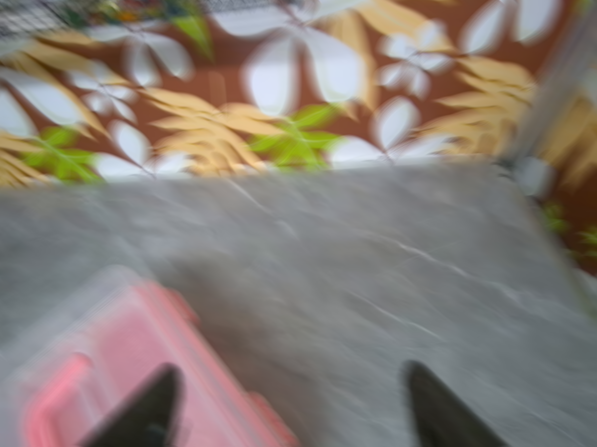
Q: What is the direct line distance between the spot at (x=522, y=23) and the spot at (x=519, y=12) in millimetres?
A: 16 mm.
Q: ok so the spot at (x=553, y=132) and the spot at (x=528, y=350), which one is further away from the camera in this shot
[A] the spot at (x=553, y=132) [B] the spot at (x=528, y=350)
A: A
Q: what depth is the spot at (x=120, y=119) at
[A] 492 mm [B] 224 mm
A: A
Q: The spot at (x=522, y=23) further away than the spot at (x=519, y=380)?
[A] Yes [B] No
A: A
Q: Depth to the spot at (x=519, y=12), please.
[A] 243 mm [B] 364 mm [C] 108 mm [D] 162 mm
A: B
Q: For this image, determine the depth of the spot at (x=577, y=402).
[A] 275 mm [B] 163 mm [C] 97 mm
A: A
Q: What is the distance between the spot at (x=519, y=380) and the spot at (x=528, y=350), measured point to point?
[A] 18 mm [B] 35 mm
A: B
